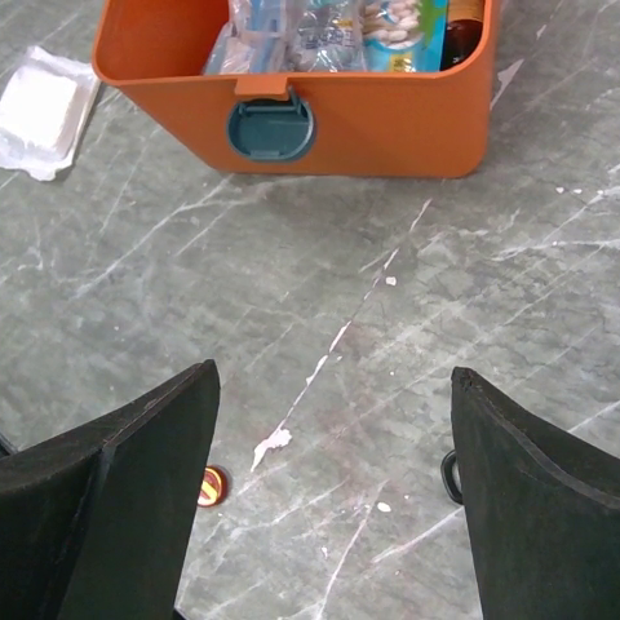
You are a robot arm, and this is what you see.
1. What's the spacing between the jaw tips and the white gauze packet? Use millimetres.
436 mm from the fingertips.
